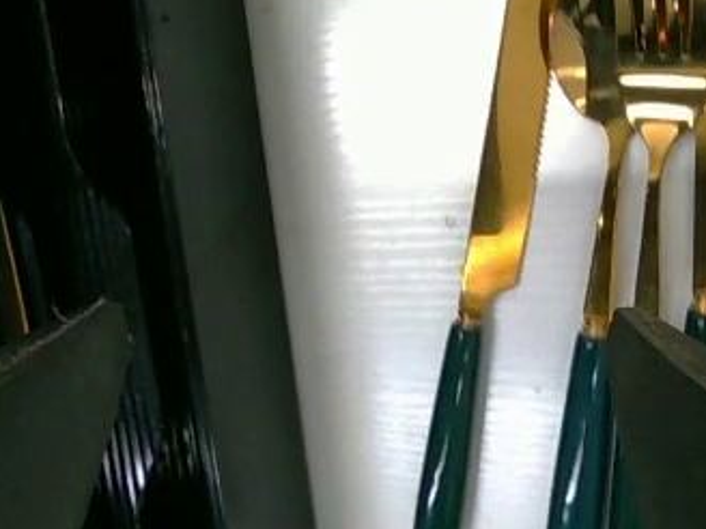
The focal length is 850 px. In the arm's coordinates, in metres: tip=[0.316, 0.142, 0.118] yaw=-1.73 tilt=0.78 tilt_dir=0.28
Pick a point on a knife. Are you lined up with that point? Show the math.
Knife: pixel (489, 222)
Where the gripper would land if lowered straight down: (516, 223)
Offset right in the image ~ -0.008 m
Offset up in the image ~ 0.000 m
Image right, in the arm's axes = (cos(yaw), sin(yaw)) = (cos(-1.73), sin(-1.73)) = (-0.159, -0.987)
Image up, in the arm's axes = (-sin(yaw), cos(yaw)) = (0.987, -0.159)
Move = offset right * image right + offset up * image up = -0.008 * (-0.159, -0.987) + 0.000 * (0.987, -0.159) = (0.001, 0.008) m
Goal = tip + move = (0.316, 0.142) + (0.001, 0.008) = (0.317, 0.150) m
Length of the move = sqrt(0.001**2 + 0.008**2) = 0.008 m
Lined up (within 0.02 m)? 0.008 < 0.02, so yes
